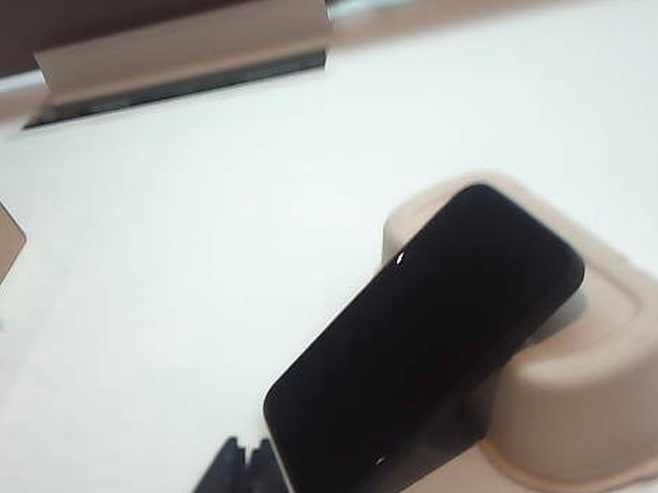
How far off is the spot at (x=528, y=395) from the phone at (x=424, y=353)? Give it in cm.
Answer:
~4.5cm
What depth would a depth sensor at the camera report for the phone at (x=424, y=353)? Give it in cm.
Answer:
Its depth is about 28.5cm.
Range to the spot at (x=543, y=472)? Give it in cm.
Answer:
27.8cm.
Along the viewing direction, how far away is the spot at (x=341, y=370)? Give it in cm.
Answer:
Depth: 31.0cm.
how far apart the spot at (x=515, y=435) and the spot at (x=341, y=370)
Give it in cm.
Answer:
Close to 8.2cm.
